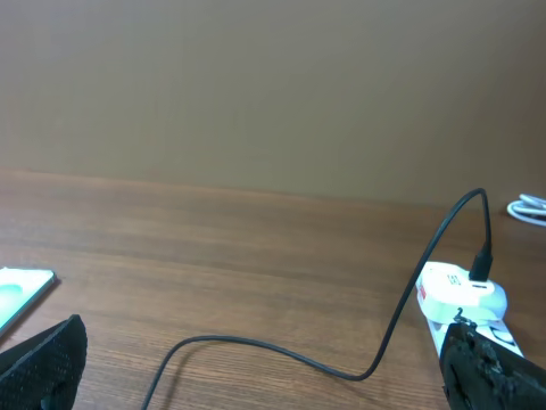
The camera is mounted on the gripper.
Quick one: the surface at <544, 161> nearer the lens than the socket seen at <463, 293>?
no
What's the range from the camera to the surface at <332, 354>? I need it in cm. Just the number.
32.8
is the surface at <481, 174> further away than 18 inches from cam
yes
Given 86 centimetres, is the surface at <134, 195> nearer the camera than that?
yes
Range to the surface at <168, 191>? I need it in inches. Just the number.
24.7
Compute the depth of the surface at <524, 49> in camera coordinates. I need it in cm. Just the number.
51.4
